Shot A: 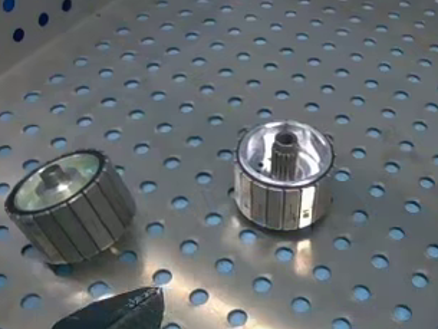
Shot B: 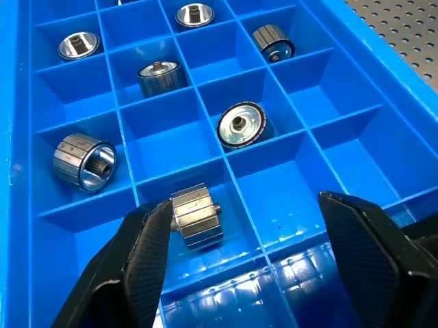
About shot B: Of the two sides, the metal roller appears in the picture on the left.
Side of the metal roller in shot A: left.
